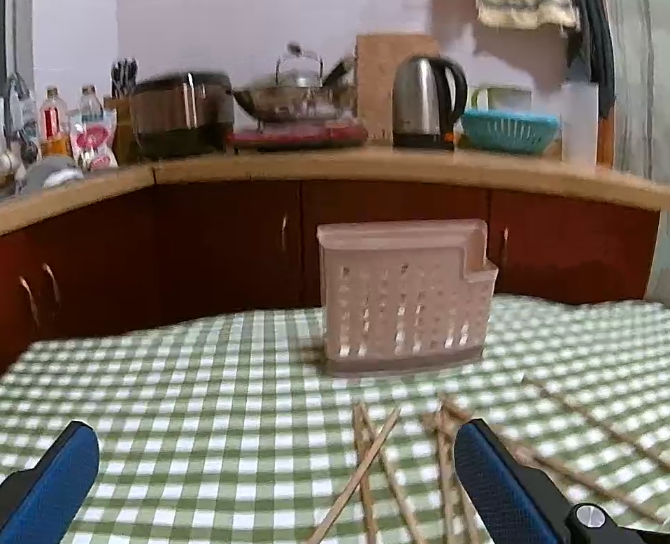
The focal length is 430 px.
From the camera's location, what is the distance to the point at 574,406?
0.381 meters

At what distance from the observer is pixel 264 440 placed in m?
0.355

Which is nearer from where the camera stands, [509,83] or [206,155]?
[206,155]

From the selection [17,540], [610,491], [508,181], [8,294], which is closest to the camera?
[17,540]

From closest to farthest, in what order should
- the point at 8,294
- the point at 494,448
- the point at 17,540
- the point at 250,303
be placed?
the point at 17,540 < the point at 494,448 < the point at 8,294 < the point at 250,303

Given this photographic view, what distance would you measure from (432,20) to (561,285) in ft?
2.973

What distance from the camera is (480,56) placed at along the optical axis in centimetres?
117.2

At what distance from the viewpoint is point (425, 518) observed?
0.887ft

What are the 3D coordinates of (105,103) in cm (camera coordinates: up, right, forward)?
(55.2, -70.0, 114.8)

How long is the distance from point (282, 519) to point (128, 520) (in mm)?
115

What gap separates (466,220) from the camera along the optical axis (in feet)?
2.613

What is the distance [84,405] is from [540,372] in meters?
0.508

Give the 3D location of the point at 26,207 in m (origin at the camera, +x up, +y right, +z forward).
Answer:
(0.120, -0.507, 0.578)

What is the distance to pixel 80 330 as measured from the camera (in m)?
0.723

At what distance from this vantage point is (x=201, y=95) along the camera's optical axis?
1.027 meters

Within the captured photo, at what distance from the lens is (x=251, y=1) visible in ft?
4.195

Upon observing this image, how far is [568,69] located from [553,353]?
1.015 metres

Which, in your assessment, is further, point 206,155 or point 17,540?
point 206,155

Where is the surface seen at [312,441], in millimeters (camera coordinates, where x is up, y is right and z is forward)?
(-147, -17, 355)

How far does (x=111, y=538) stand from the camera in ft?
0.758

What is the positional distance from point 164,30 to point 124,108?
1.648 ft

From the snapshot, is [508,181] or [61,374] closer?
[61,374]

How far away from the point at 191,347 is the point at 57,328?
14.19 inches
